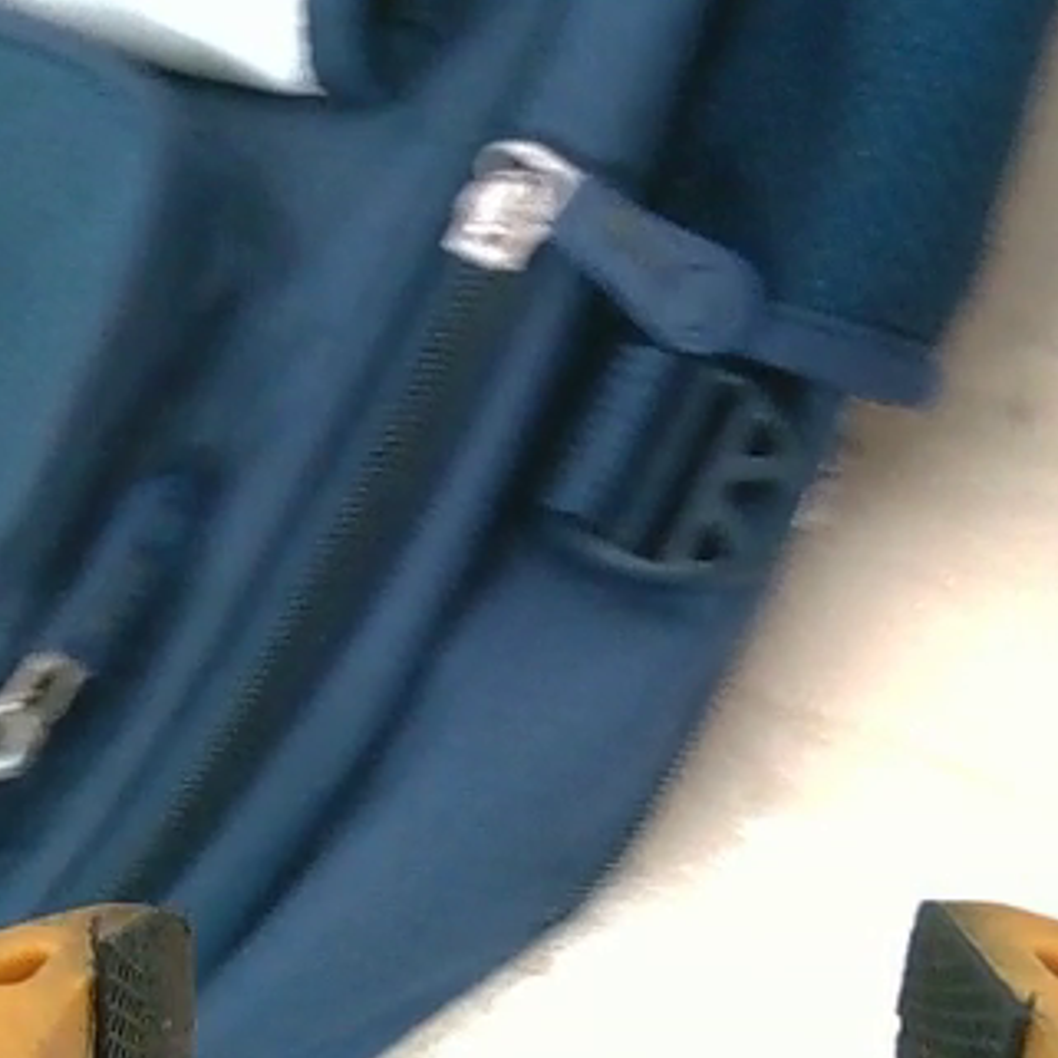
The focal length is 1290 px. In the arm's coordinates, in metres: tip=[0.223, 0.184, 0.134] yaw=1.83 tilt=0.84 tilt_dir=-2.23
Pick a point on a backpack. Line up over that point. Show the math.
Backpack: pixel (113, 341)
Spot straight below the gripper: (1008, 855)
Gap right in the image ≈ -0.093 m
Gap up in the image ≈ 0.073 m
Image right, in the arm's axes = (cos(yaw), sin(yaw)) = (cos(1.83), sin(1.83)) = (-0.256, 0.967)
Image up, in the arm's axes = (-sin(yaw), cos(yaw)) = (-0.967, -0.256)
Move = gap right · image right + gap up · image up = -0.093 · (-0.256, 0.967) + 0.073 · (-0.967, -0.256) = (-0.047, -0.109) m
New position = tip + move = (0.223, 0.184) + (-0.047, -0.109) = (0.176, 0.075) m
Distance to move = √((-0.047)² + (-0.109)²) = 0.119 m
Lined up before the move (within 0.02 m)? 0.119 ≥ 0.02, so no
